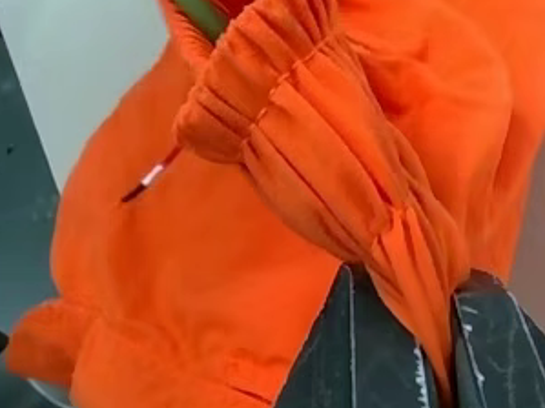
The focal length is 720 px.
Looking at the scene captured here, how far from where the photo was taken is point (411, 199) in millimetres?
74

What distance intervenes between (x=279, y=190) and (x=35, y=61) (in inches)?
14.23

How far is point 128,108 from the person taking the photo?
0.908 ft

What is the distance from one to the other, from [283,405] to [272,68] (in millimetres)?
37

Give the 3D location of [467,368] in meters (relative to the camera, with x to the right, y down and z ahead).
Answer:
(0.018, 0.015, 0.064)

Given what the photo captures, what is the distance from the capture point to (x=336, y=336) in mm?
68

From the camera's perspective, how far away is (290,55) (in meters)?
0.08

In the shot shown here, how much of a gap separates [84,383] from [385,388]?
0.16 m

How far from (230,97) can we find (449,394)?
0.130ft

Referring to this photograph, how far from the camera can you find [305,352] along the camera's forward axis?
0.07 meters

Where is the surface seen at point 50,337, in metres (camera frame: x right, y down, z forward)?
(-0.074, 0.046, 0.251)

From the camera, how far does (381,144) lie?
0.249 ft

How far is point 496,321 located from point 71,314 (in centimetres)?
19.6

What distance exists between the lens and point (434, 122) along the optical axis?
0.11 meters

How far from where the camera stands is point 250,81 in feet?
0.26

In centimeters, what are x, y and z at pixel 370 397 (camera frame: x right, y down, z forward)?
(0.9, 1.7, 6.2)

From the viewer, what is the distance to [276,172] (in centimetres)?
7.8
